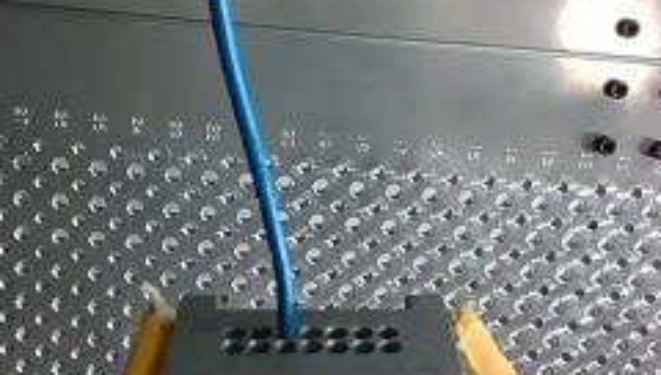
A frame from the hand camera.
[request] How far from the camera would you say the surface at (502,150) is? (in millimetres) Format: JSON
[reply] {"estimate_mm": 448}
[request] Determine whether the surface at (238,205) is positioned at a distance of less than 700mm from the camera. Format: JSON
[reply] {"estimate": true}
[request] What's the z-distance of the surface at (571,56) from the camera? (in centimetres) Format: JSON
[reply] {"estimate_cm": 43.8}
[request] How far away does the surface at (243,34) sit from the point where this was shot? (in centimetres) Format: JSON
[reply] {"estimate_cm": 42.5}
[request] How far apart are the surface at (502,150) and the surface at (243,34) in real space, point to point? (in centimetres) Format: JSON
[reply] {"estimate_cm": 15.0}
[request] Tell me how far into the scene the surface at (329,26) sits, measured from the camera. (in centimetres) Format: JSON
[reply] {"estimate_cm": 42.6}
